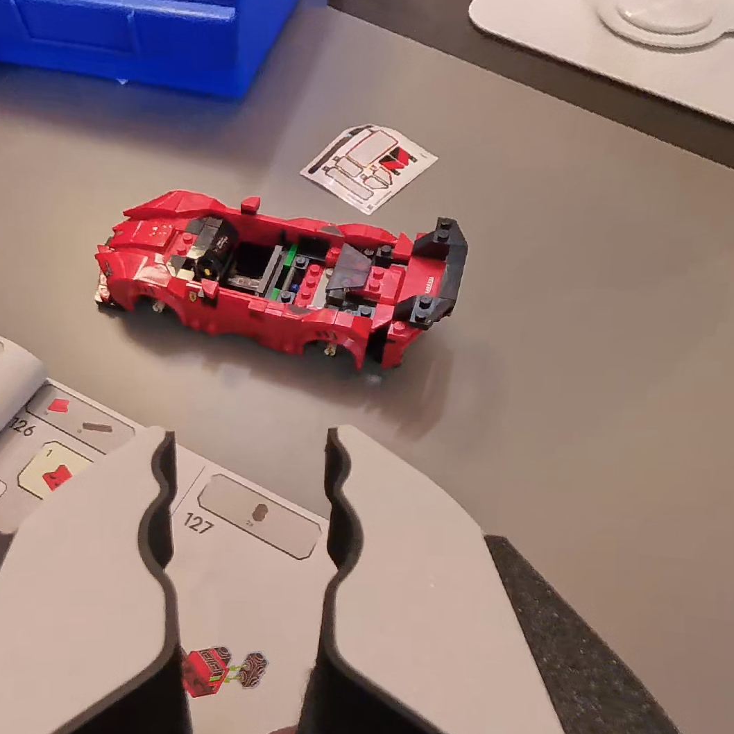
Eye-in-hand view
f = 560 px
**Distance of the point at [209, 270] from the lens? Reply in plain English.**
The camera sees the point at [209, 270] at a depth of 27.4 cm.

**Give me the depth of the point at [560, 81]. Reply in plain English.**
Looking through the camera, the point at [560, 81] is about 44.0 cm away.

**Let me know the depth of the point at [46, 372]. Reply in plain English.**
The point at [46, 372] is at a depth of 23.8 cm.

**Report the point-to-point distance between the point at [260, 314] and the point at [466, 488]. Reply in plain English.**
A string stretched from the point at [260, 314] to the point at [466, 488] would measure 12.0 cm.

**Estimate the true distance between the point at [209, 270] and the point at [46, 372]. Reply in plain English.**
The estimated distance from the point at [46, 372] to the point at [209, 270] is 9.2 cm.

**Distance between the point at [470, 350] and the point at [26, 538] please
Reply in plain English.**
The distance from the point at [470, 350] to the point at [26, 538] is 24.1 cm.

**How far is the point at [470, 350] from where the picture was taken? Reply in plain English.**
Seen from the camera, the point at [470, 350] lies at a depth of 29.4 cm.

